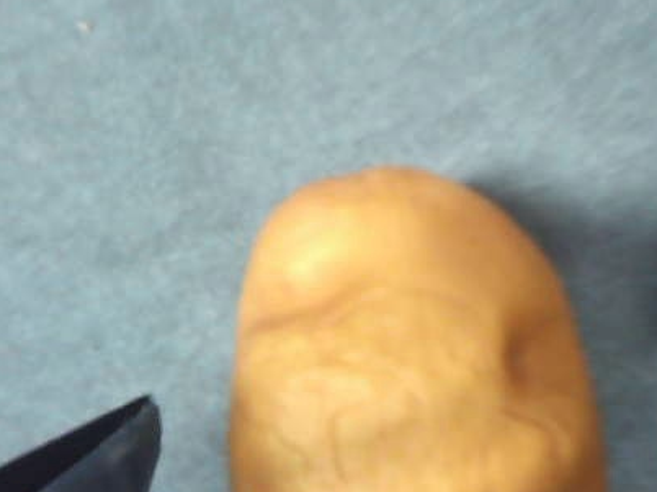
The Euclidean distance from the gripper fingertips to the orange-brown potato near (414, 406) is 3.9 centimeters.
